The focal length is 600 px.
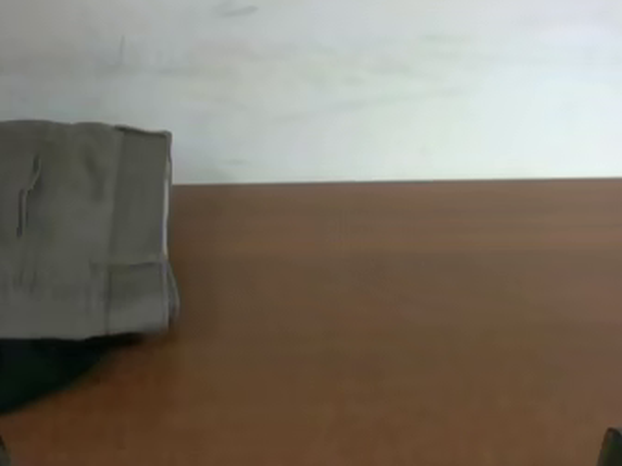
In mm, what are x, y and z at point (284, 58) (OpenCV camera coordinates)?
(-25, -165, 574)

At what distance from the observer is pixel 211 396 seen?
358mm

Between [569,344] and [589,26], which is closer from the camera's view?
[569,344]

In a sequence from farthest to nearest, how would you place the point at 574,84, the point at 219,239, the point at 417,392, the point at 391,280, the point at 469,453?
the point at 574,84, the point at 219,239, the point at 391,280, the point at 417,392, the point at 469,453

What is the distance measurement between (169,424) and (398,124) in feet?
1.27

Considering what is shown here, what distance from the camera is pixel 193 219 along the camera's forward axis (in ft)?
1.85

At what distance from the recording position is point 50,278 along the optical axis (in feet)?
1.28

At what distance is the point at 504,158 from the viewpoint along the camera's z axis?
2.072 feet

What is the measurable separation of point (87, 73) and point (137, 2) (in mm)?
83

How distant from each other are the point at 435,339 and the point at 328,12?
32.1cm

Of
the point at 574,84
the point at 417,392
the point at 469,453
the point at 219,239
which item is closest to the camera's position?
the point at 469,453

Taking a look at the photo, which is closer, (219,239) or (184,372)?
(184,372)

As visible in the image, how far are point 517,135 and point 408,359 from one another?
1.086ft

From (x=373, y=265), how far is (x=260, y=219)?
12.8 cm

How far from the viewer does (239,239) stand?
1.741 feet

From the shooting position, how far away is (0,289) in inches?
15.01

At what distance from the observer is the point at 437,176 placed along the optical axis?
2.096 ft

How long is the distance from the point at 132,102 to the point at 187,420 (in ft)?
1.17

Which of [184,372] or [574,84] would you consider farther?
[574,84]

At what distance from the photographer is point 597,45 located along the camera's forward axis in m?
0.58

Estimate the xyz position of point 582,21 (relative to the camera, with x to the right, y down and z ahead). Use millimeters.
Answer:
(256, -200, 570)

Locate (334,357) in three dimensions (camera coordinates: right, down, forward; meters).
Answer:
(0.015, 0.082, 0.390)

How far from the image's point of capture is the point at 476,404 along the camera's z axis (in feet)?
1.16
